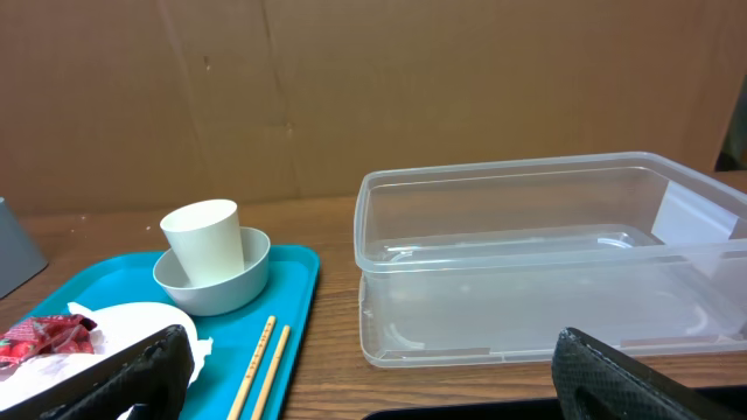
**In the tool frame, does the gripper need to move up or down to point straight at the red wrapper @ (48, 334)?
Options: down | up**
down

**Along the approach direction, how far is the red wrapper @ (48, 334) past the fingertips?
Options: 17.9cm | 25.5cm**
17.9cm

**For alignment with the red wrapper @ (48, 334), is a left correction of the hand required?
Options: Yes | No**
Yes

